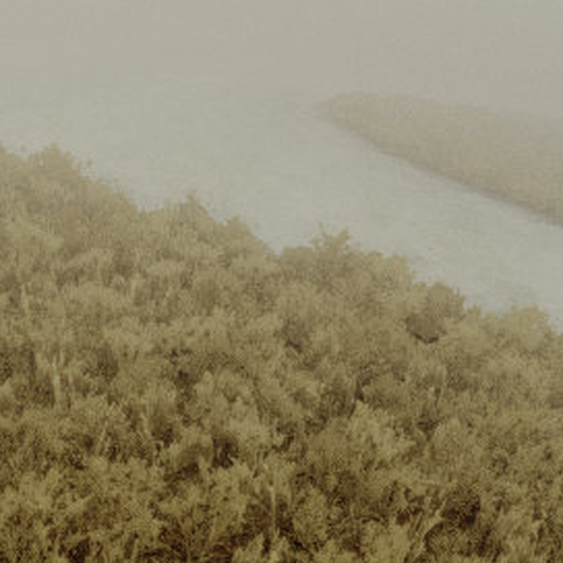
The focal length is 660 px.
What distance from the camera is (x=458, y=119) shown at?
93.0ft

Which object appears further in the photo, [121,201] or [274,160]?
[274,160]

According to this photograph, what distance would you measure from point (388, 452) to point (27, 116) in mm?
13529

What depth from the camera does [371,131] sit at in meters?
22.1

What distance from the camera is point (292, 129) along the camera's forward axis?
20716mm

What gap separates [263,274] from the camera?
775 cm

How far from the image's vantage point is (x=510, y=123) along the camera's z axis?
31805 millimetres

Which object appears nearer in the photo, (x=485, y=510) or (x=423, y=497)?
(x=485, y=510)

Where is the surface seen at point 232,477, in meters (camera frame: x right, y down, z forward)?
(-0.30, 1.23, 4.03)

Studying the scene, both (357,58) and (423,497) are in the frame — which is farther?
(357,58)

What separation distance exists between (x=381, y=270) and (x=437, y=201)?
324 inches

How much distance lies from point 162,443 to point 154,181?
863cm

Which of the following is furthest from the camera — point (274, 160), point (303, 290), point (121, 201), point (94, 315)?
point (274, 160)

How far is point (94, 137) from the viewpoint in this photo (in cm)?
1498

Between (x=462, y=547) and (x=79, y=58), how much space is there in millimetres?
24570

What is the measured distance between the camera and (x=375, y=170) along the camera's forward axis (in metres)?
17.7

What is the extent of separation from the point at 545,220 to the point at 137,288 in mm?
12288

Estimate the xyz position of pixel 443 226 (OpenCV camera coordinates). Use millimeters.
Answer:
(3442, -1083, 14102)

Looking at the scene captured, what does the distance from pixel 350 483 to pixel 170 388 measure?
1693 millimetres

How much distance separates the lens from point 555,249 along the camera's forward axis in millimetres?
14164

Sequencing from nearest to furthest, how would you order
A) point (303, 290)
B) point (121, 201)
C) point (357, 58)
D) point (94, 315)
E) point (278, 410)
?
point (278, 410)
point (94, 315)
point (303, 290)
point (121, 201)
point (357, 58)

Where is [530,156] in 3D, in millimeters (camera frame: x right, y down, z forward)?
(8297, -4017, 22440)
